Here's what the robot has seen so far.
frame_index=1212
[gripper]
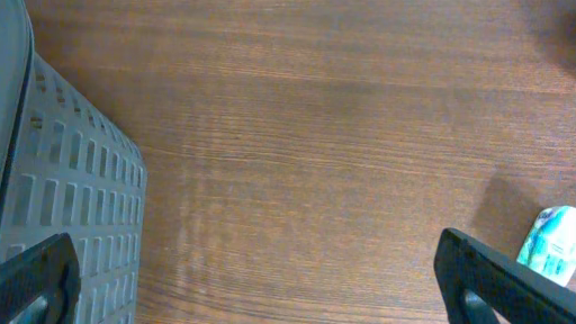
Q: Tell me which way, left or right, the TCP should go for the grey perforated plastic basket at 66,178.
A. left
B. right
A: A. left
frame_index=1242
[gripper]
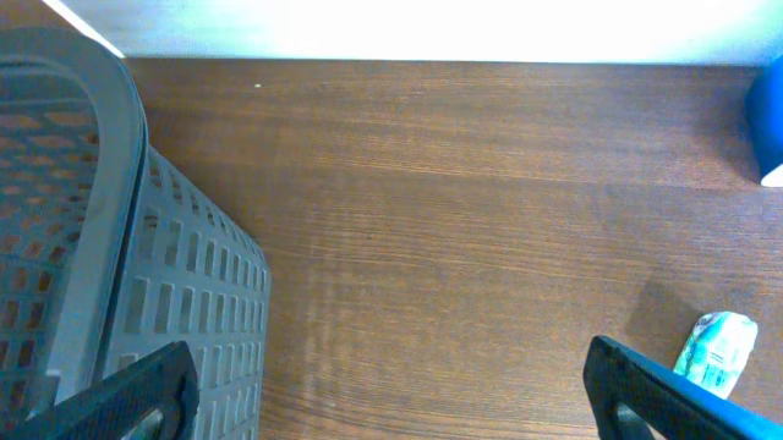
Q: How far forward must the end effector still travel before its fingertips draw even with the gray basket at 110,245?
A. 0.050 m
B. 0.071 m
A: B. 0.071 m
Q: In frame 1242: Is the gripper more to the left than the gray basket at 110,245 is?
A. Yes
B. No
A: B. No
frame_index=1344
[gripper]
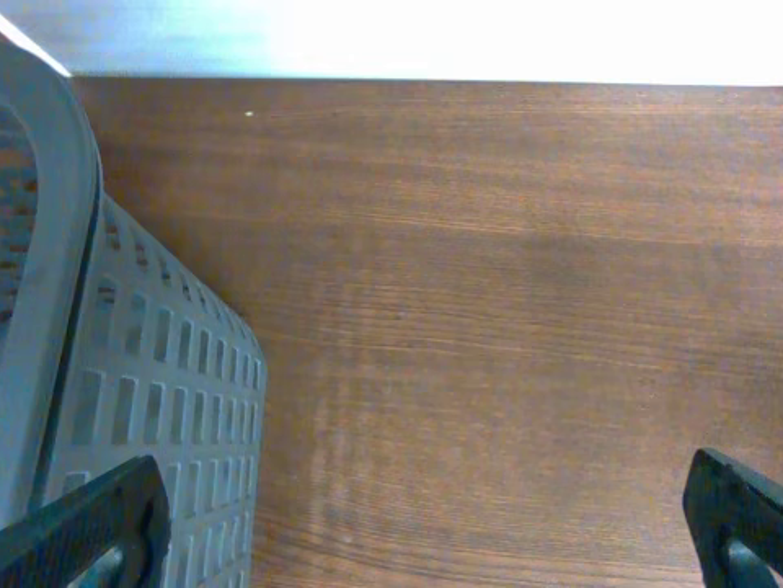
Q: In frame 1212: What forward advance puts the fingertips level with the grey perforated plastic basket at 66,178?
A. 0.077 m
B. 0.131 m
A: B. 0.131 m
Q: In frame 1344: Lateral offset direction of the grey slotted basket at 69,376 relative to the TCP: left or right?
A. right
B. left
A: B. left
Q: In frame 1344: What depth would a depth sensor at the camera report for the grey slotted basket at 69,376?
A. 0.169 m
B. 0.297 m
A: A. 0.169 m
